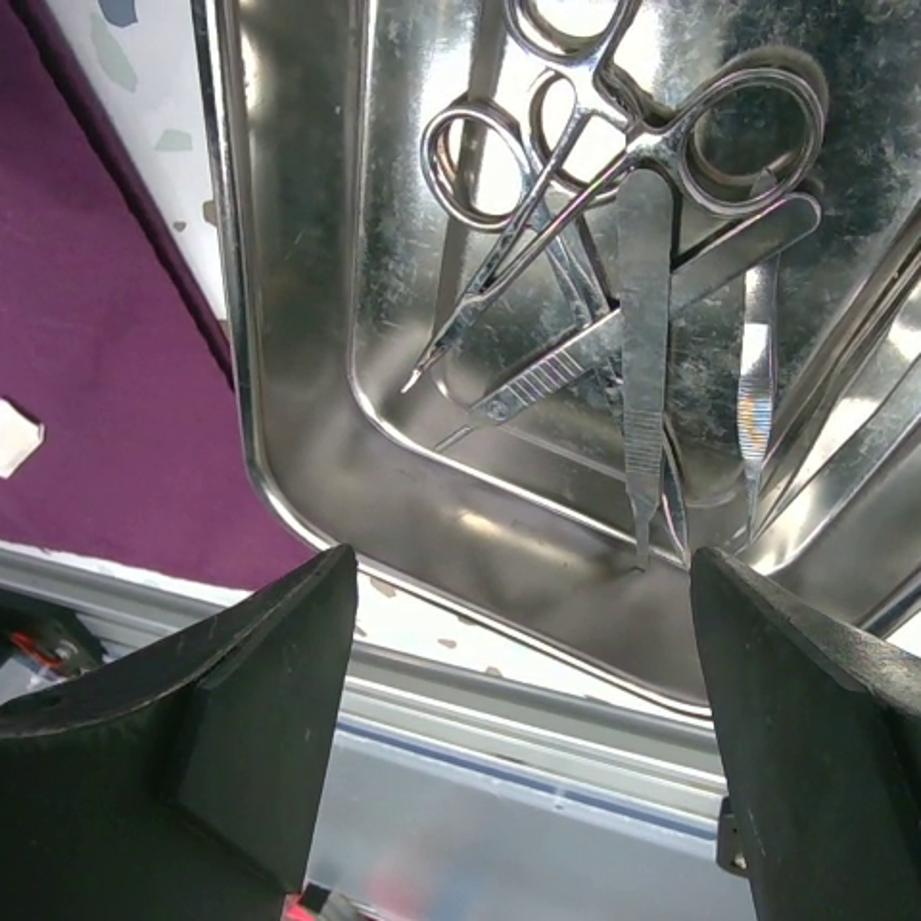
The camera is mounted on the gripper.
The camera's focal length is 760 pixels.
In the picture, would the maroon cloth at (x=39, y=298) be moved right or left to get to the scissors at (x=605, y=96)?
Right.
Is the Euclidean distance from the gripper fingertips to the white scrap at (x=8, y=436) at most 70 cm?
Yes.
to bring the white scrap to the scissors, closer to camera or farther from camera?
Closer.
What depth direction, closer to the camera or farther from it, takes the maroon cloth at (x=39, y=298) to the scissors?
Closer.
